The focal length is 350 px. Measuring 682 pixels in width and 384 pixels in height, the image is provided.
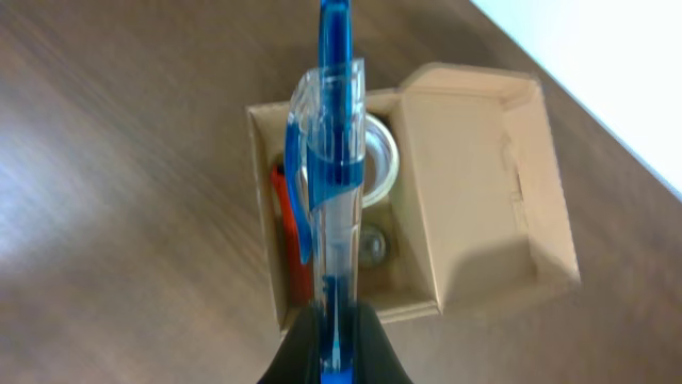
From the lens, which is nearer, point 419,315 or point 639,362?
point 419,315

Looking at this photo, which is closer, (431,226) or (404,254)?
(431,226)

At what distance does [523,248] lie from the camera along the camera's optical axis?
33.6 cm

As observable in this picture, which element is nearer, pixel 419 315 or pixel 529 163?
pixel 419 315

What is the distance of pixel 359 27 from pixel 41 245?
1.407 feet

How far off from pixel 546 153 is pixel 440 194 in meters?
0.116

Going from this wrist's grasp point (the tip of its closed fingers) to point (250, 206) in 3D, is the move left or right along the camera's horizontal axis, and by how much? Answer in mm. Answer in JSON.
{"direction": "left", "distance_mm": 96}

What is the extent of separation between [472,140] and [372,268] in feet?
0.558

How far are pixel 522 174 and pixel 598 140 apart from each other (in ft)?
0.552

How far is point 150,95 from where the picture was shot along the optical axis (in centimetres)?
38.8

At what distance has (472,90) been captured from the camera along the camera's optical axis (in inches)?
13.02

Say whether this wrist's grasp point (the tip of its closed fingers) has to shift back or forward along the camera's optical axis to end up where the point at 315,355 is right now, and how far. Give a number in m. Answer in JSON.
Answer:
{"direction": "back", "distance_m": 0.023}

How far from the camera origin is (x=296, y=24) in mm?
412

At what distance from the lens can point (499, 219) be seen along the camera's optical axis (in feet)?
1.065

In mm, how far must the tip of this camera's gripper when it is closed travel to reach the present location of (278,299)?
275

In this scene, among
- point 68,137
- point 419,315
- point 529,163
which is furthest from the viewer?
point 68,137

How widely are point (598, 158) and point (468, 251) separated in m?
0.256

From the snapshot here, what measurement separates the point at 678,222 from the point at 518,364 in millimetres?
267

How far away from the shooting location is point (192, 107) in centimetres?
39.0

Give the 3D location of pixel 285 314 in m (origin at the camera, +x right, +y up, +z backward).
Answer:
(-0.054, -0.127, -0.355)

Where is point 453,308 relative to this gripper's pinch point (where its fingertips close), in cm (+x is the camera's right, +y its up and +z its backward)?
(9.7, -6.4, -19.4)

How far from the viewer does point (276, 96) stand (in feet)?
1.311

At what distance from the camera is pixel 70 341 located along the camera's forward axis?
0.352 m

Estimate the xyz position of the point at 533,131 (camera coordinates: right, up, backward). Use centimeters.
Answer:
(18.9, 5.7, -33.2)

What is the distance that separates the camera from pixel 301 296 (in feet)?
1.226

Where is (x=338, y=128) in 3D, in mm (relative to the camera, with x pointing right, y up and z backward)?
(0, 13, -73)

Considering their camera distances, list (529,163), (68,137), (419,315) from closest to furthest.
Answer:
(419,315) → (529,163) → (68,137)
